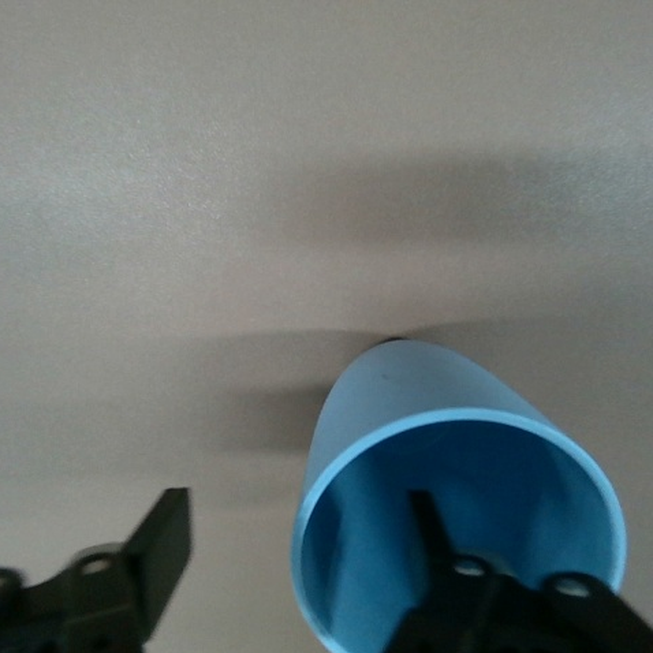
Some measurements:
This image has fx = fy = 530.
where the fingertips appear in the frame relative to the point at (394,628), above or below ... Above.
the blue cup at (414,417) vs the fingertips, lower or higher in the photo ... Higher.
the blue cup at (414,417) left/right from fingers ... Right by 2.8 centimeters.
